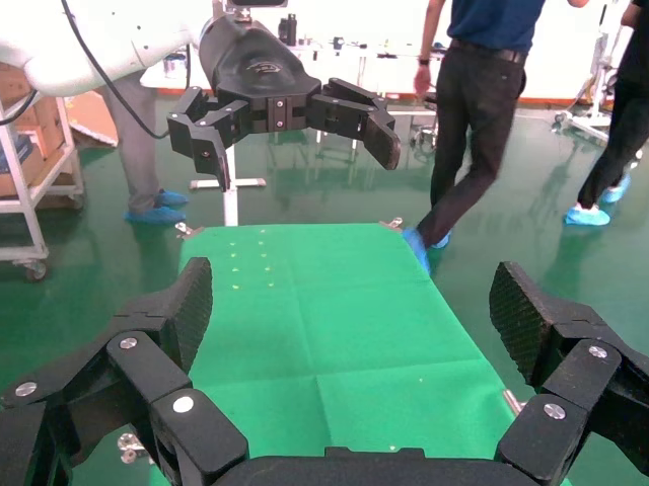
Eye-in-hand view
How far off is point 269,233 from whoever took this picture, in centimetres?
126.3 cm.
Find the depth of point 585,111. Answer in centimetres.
415.2 cm.
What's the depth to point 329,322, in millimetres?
939 mm.
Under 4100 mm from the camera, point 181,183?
Yes.
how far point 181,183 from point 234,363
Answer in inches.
76.3 in.
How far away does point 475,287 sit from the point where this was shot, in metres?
2.088 m.
